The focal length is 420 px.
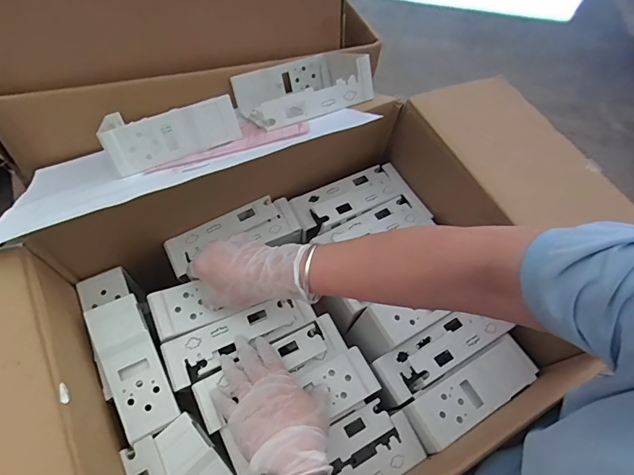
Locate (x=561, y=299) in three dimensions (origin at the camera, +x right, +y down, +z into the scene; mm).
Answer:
(156, 39, 265)

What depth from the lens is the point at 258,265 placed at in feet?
1.37

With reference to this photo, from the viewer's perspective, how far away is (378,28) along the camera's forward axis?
2.02 m

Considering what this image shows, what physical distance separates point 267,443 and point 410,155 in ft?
1.28

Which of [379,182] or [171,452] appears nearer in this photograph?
[171,452]

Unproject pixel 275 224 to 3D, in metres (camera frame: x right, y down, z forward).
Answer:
(-0.054, -0.017, 0.540)

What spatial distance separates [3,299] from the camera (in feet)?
1.19

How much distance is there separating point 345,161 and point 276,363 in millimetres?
343

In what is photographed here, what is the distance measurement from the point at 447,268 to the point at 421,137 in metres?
0.24

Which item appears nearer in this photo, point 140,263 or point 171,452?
point 171,452

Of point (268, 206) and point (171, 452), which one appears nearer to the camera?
point (171, 452)

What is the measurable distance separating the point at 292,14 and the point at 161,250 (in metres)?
0.38

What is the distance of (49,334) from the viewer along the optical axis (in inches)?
14.48

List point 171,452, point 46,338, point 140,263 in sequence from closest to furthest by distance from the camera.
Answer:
1. point 46,338
2. point 171,452
3. point 140,263

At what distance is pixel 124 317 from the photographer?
45.3 centimetres

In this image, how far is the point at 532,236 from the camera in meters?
0.30

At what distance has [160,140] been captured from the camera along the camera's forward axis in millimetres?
463

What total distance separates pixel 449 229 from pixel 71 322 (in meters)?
0.38

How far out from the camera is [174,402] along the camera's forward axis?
433mm

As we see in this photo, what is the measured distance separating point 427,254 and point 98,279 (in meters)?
0.38

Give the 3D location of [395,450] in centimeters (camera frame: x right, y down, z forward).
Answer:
(8.1, 22.0, 43.2)

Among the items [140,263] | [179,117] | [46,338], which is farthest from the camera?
[140,263]

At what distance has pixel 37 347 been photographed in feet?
1.15
